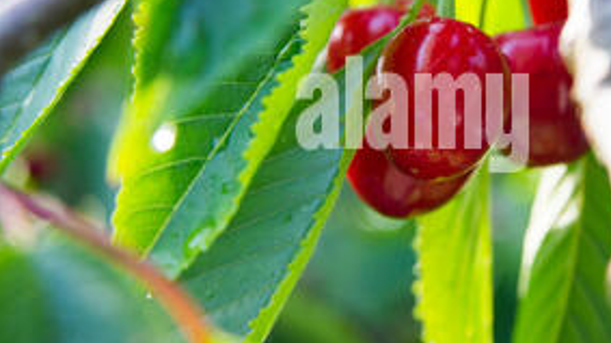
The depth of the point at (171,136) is 24.0 centimeters.
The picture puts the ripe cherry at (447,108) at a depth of 23.8 centimeters.
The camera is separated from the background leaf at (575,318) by 30.6 centimeters.
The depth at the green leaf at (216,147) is 23.8 centimeters.
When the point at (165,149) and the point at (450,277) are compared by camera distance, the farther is the point at (450,277).
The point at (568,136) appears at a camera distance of 26.5 centimeters.
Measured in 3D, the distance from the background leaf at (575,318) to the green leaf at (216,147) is 9.4 centimeters.
